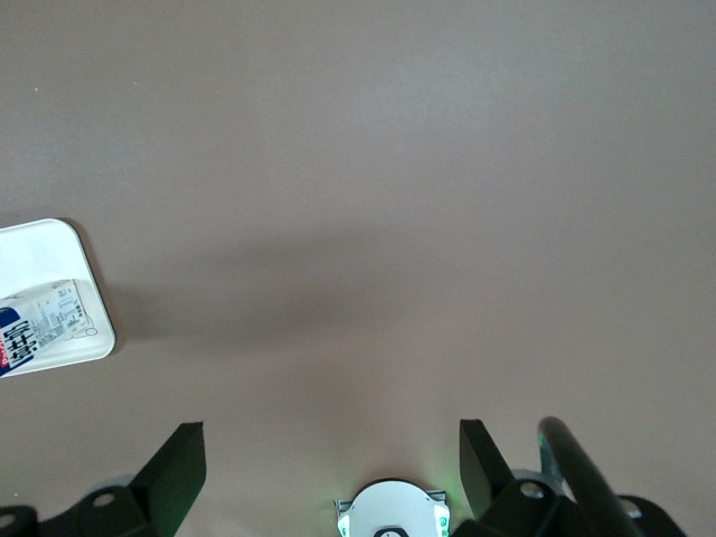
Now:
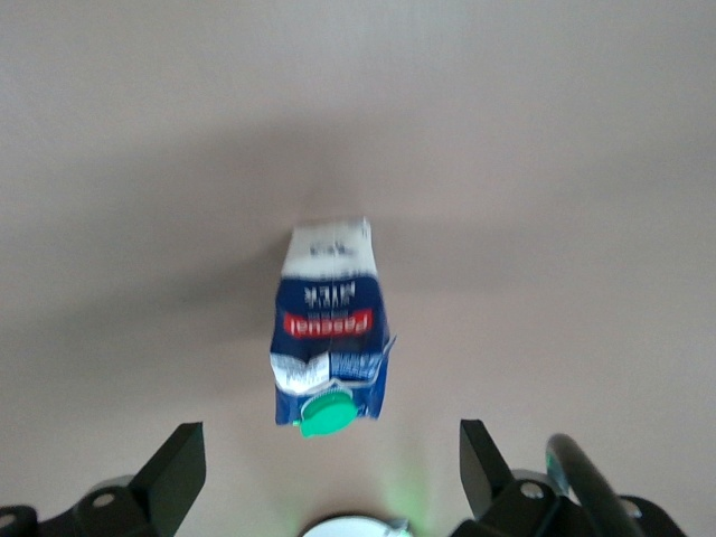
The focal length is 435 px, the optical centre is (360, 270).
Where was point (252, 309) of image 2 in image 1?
[333, 289]
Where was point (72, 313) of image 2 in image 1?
[210, 287]
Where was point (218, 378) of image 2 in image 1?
[303, 344]
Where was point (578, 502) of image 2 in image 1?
on the gripper
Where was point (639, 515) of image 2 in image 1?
on the gripper
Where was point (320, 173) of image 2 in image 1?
[388, 193]
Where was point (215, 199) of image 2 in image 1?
[317, 209]
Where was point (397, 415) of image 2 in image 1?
[436, 386]
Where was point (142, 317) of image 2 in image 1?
[257, 292]
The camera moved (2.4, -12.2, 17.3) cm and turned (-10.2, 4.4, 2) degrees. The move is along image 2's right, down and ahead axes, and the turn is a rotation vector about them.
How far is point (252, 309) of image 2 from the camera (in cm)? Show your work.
Same point in image 1: (333, 289)
Lens distortion: small
Corrected for the turn = (333, 289) rotated by (10.2, -4.4, -2) degrees = (298, 213)
Parallax in y = 213 - 309 = -96 px
Pixels from centre = 213 - 270 = -57 px
Depth = (focal length * move down - pixels from centre * move ahead) / parallax = (435 * (-12.2) - (-57) * 17.3) / (-96) = (-5307 - (-986.1)) / (-96) = -4320.9 / (-96) = 45.0 cm
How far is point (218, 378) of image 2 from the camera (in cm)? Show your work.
Same point in image 1: (303, 344)
Lens distortion: small
Corrected for the turn = (303, 344) rotated by (10.2, -4.4, -2) degrees = (271, 269)
Parallax in y = 269 - 378 = -109 px
Pixels from centre = 269 - 270 = -1 px
Depth = (focal length * move down - pixels from centre * move ahead) / parallax = (435 * (-12.2) - (-1) * 17.3) / (-109) = (-5307 - (-17.3)) / (-109) = -5289.7 / (-109) = 48.5 cm
